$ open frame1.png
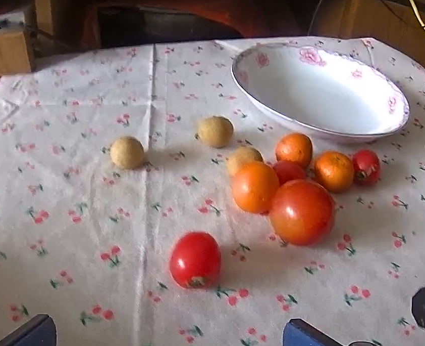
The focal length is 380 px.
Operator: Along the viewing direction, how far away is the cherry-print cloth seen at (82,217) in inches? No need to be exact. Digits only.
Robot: 10
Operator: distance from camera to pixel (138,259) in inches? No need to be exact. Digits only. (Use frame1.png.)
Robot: 9
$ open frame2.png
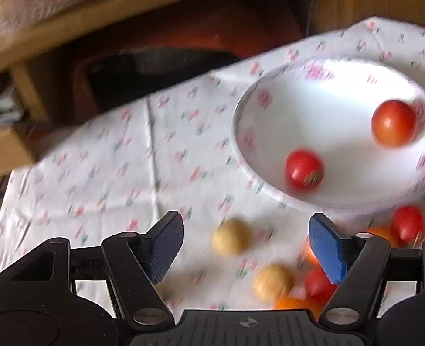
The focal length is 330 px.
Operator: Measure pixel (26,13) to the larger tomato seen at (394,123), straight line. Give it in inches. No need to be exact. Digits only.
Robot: 14
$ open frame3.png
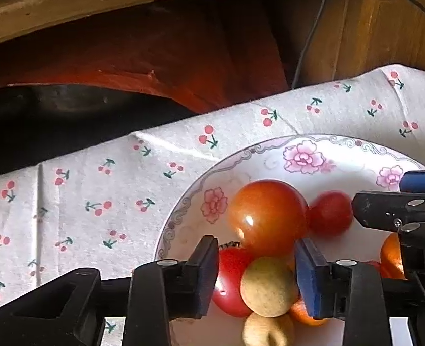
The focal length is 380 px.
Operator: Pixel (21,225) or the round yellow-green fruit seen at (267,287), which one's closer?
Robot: round yellow-green fruit seen at (267,287)
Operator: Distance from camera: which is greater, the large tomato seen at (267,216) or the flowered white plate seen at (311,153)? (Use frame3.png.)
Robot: flowered white plate
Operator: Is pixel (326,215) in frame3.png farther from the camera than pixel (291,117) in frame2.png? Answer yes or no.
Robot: No
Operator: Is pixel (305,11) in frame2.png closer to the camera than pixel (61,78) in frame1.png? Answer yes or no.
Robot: No
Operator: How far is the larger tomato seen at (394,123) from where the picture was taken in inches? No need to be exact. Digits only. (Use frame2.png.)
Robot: 9
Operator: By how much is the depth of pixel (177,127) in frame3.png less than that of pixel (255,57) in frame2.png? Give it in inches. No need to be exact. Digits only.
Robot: 3
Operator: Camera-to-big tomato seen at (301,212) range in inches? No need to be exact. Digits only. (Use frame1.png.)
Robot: 9
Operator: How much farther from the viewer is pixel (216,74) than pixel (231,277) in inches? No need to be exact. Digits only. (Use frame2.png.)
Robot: 6
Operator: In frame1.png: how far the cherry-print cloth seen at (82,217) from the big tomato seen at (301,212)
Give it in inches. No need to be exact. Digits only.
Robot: 6
